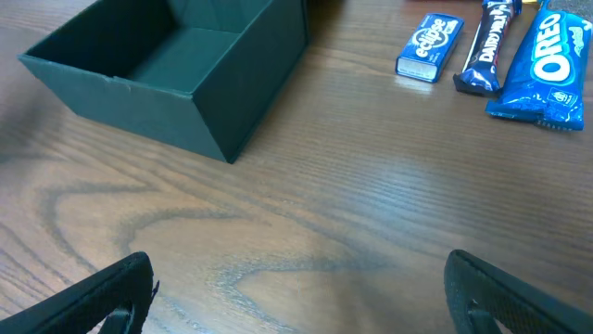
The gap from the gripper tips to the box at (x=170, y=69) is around 0.328 metres.
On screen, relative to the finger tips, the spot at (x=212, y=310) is lower.
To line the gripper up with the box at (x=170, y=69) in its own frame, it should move 0.147 metres left and 0.029 metres up.
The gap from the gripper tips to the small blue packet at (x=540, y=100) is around 0.237 metres.
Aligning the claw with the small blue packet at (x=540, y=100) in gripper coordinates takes 0.182 metres right and 0.023 metres up.
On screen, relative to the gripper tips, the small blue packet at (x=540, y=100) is higher.
